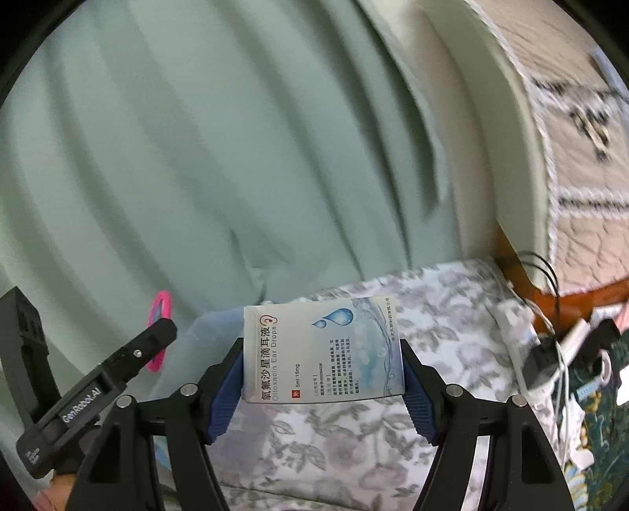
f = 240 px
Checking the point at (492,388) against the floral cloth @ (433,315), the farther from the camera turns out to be the floral cloth @ (433,315).
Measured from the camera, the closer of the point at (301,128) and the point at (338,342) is the point at (338,342).
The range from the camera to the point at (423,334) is 15.6 inches.
